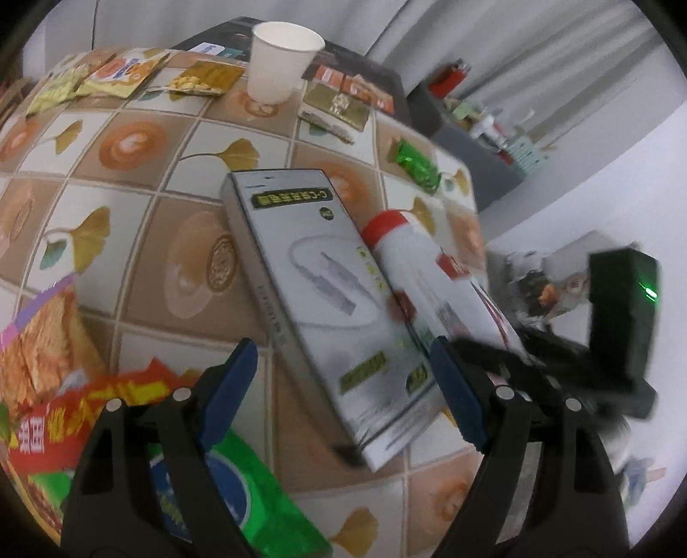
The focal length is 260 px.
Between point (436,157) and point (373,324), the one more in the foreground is point (373,324).
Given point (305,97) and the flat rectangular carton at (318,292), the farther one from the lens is point (305,97).
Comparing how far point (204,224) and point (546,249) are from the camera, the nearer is point (204,224).
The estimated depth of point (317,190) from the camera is 7.2 in.
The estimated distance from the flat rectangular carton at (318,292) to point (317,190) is 3.1 in.
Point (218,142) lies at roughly 7.5 in from the camera.
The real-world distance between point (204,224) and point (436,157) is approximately 12.6 in.
